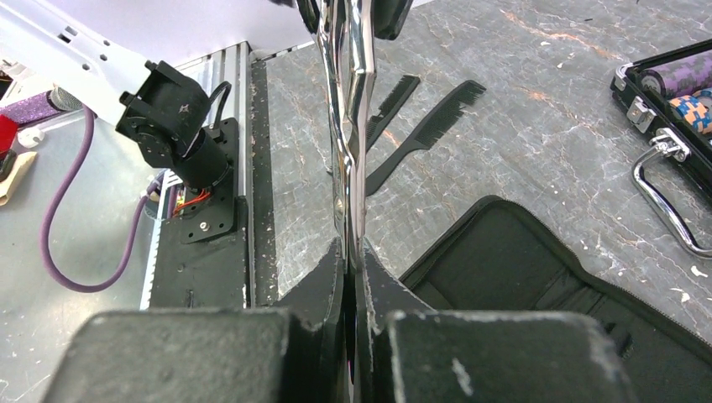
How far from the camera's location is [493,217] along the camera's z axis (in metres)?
0.308

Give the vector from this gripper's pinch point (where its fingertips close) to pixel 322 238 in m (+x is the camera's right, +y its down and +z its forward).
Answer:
(-0.032, 0.020, 0.239)

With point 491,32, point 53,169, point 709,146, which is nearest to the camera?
point 709,146

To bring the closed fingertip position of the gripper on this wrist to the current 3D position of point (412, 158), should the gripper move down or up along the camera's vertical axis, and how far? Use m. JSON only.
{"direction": "up", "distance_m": 0.068}

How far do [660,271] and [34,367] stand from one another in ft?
2.029

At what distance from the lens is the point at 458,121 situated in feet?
1.402

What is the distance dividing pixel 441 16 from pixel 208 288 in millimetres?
499

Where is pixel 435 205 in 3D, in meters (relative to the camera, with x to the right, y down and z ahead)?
(0.084, 0.002, 0.375)

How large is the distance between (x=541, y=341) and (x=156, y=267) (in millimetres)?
461

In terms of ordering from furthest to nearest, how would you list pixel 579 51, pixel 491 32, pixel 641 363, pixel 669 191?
pixel 491 32, pixel 579 51, pixel 669 191, pixel 641 363

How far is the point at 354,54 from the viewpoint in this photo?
0.087 metres

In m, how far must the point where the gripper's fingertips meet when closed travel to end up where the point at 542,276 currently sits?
0.218

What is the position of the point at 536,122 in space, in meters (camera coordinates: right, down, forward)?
(0.201, -0.089, 0.398)

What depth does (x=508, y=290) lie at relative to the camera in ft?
0.960

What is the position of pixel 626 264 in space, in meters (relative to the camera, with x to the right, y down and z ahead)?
(0.226, 0.051, 0.297)

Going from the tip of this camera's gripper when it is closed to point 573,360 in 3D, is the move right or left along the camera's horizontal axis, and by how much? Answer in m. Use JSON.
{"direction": "right", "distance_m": 0.020}

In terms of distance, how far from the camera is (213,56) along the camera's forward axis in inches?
25.98

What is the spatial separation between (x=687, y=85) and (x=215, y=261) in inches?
19.51

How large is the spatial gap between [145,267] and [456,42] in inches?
19.69

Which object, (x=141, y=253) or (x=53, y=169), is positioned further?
(x=53, y=169)

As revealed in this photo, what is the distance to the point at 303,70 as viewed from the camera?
1.849 feet

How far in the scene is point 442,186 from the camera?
38.4cm

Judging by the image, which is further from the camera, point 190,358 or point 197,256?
point 197,256

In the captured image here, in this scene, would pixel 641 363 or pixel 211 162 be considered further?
pixel 211 162

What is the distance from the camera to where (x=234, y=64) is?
0.627 metres

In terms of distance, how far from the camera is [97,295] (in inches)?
16.72

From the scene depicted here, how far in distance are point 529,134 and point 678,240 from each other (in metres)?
0.162
